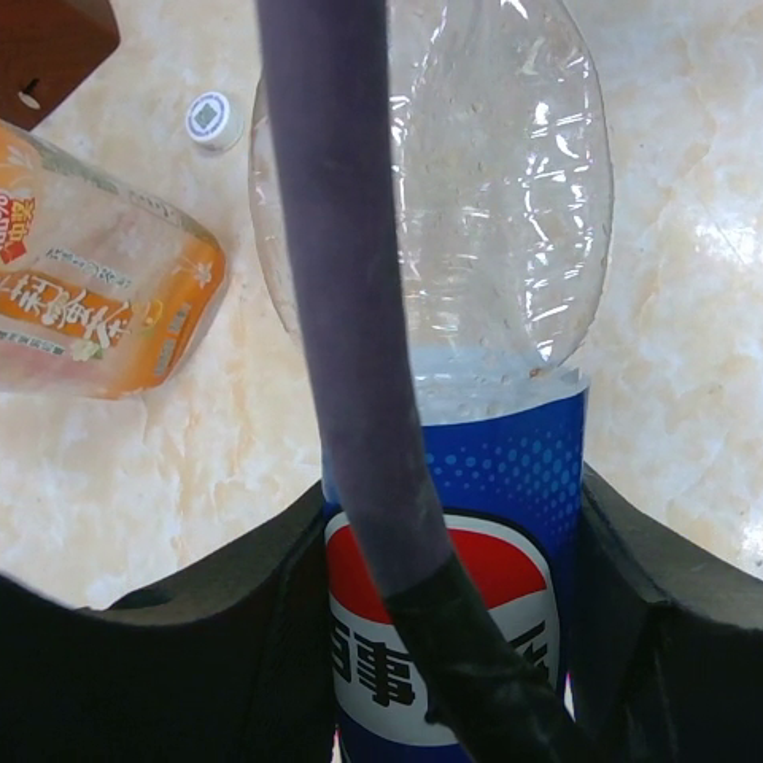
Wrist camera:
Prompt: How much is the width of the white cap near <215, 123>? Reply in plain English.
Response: The white cap near <215, 123>: about 32 mm.

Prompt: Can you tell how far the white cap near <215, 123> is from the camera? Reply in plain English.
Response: About 362 mm from the camera.

